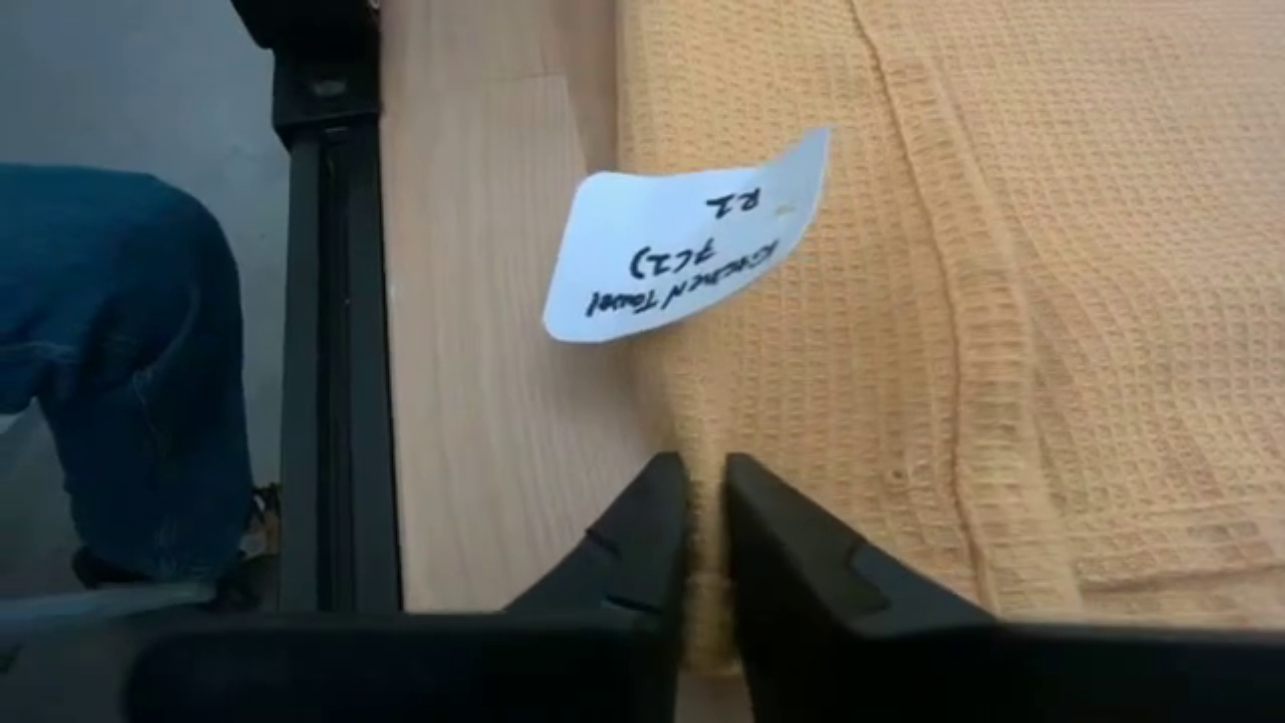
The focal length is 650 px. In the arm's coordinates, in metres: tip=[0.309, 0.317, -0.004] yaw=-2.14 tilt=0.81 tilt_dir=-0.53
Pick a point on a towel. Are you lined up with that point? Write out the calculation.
Towel: pixel (1045, 302)
Going straight down, the gripper lands at: (707, 484)
Offset right in the image ≈ 0.066 m
Offset up in the image ≈ 0.035 m
Image right, in the arm's axes = (cos(yaw), sin(yaw)) = (cos(-2.14), sin(-2.14)) = (-0.539, -0.842)
Image up, in the arm's axes = (-sin(yaw), cos(yaw)) = (0.842, -0.539)
Move = offset right × image right + offset up × image up = 0.066 × (-0.539, -0.842) + 0.035 × (0.842, -0.539) = (-0.006, -0.074) m
Goal = tip + move = (0.309, 0.317) + (-0.006, -0.074) = (0.303, 0.243) m
Distance to move = √((-0.006)² + (-0.074)²) = 0.074 m
Lined up (within 0.02 m)? 0.074 ≥ 0.02, so no
